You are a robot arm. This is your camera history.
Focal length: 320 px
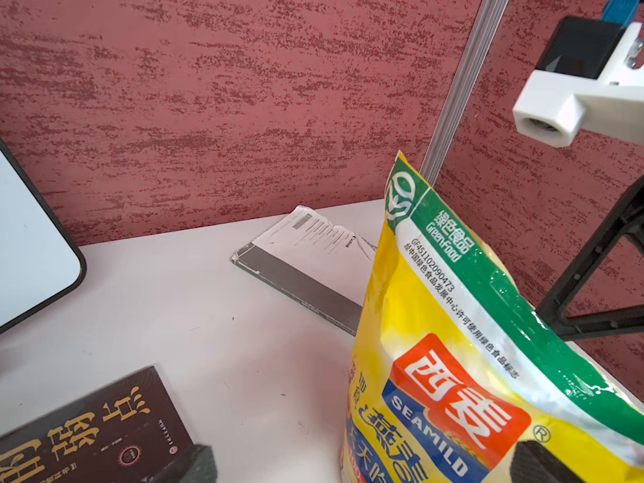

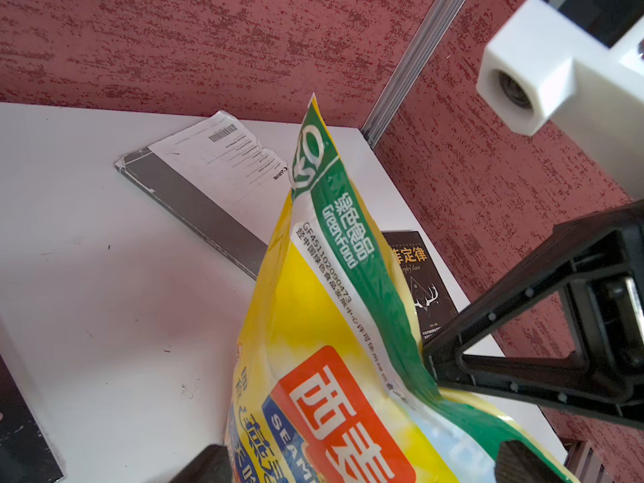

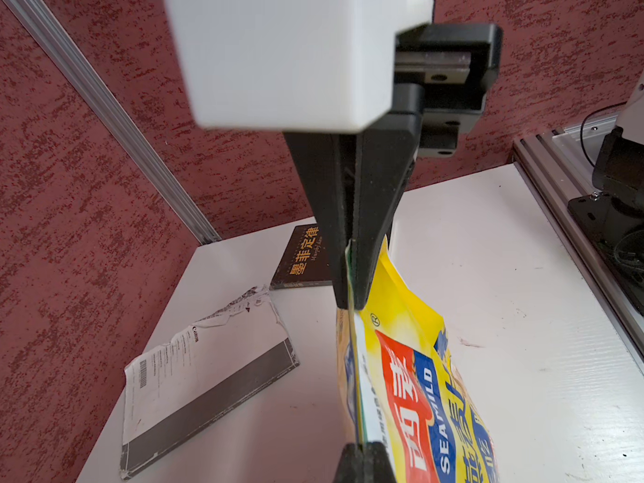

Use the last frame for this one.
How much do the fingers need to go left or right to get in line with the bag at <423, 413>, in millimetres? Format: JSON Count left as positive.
{"left_mm": -31}
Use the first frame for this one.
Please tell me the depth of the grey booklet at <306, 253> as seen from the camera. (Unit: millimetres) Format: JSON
{"answer_mm": 511}
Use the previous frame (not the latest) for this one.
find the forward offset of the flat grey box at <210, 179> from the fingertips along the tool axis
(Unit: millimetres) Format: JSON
{"answer_mm": 357}
